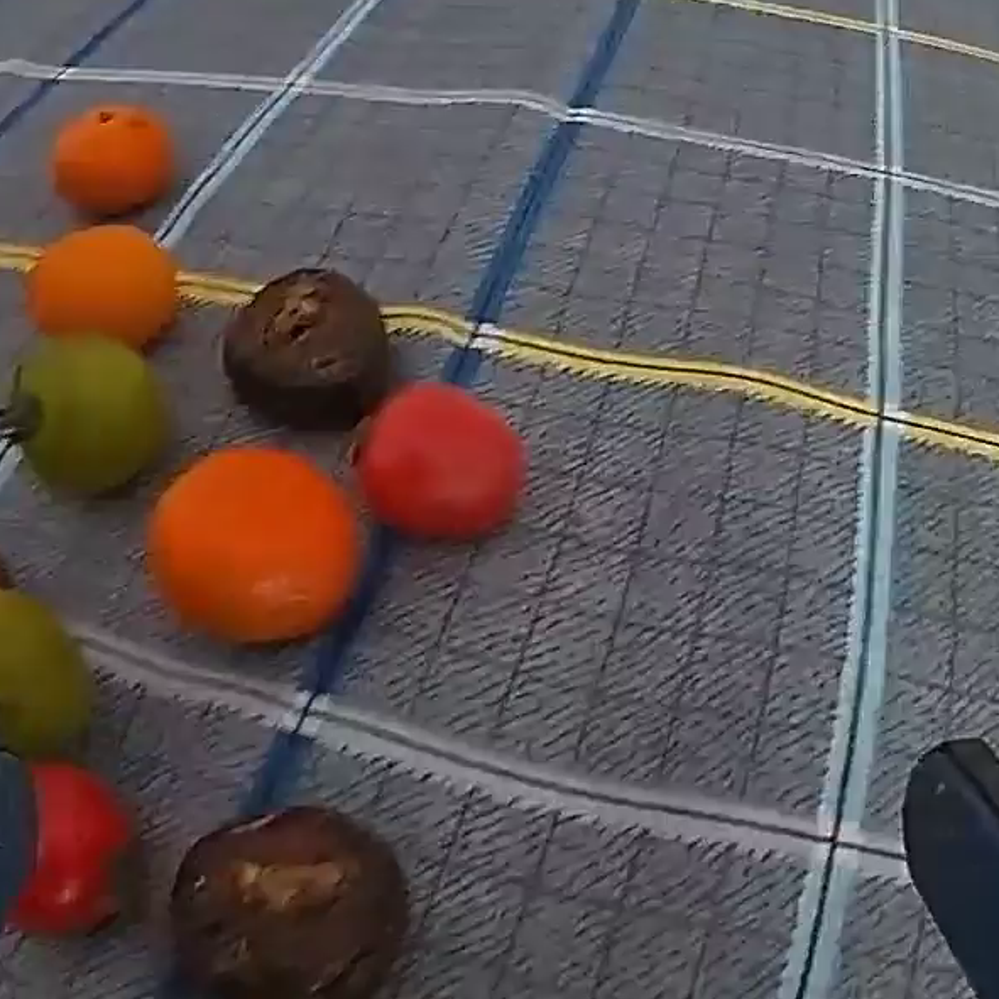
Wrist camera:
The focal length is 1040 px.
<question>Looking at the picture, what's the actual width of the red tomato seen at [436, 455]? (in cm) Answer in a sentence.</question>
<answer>From the image, the width of the red tomato seen at [436, 455] is estimated at 3.4 cm.</answer>
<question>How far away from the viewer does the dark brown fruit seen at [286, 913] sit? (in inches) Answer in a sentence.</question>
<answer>The dark brown fruit seen at [286, 913] sits 5.9 in from the camera.</answer>
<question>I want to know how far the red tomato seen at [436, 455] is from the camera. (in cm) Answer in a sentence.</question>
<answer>The range from the camera to the red tomato seen at [436, 455] is 20.5 cm.</answer>
